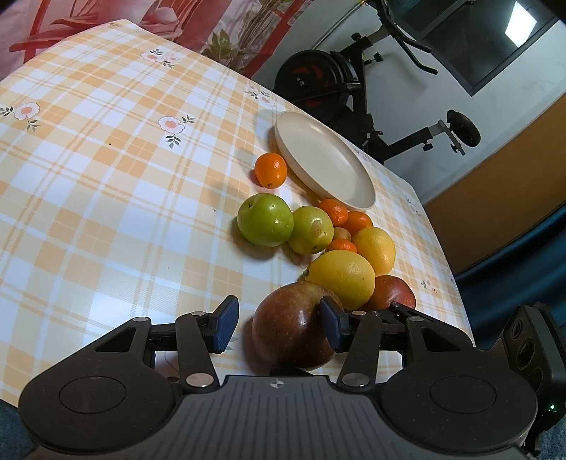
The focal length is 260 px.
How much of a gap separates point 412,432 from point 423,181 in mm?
1603

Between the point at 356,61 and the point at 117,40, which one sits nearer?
the point at 117,40

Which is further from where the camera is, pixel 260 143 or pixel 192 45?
pixel 192 45

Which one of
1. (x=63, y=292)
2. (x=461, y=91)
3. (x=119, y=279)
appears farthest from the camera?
(x=461, y=91)

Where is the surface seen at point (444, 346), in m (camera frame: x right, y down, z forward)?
(0.056, 0.036, 0.070)

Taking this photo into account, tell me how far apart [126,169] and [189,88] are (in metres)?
0.19

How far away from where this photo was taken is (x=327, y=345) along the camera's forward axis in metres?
0.15

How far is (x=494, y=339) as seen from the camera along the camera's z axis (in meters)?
0.53

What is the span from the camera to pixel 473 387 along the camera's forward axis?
4.6 centimetres

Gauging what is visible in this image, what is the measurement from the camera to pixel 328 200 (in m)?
0.30

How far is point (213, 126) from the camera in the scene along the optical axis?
0.29 meters

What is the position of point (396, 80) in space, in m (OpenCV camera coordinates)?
(0.701, -0.938, 1.232)

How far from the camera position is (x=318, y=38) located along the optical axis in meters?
1.30

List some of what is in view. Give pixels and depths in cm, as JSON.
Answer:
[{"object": "counter", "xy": [106, 177], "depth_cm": 17.6}]

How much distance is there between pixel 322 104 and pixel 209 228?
1.33 meters

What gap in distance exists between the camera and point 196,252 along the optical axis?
0.20 meters

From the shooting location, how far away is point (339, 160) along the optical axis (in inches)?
17.27

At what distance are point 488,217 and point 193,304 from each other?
1.02 m
